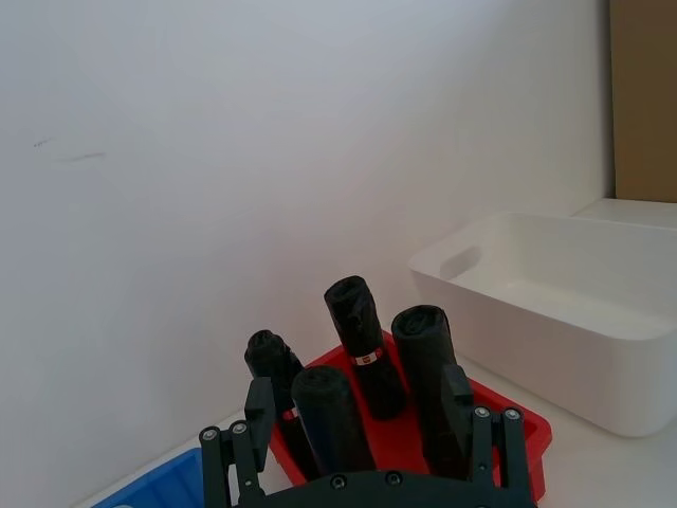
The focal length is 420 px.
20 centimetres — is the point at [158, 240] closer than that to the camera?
No
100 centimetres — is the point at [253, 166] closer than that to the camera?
Yes
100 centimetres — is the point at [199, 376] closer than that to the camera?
Yes
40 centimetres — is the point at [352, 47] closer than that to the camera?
No
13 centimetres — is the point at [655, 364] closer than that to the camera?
No
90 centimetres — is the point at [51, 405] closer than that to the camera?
Yes
